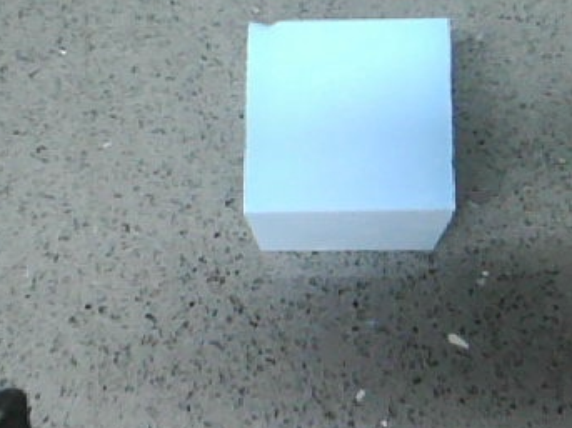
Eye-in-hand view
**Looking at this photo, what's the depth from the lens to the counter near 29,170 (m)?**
0.302

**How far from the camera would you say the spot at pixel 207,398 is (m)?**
0.280

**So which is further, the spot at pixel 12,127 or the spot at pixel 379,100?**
spot at pixel 12,127

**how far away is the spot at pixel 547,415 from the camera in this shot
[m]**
0.273

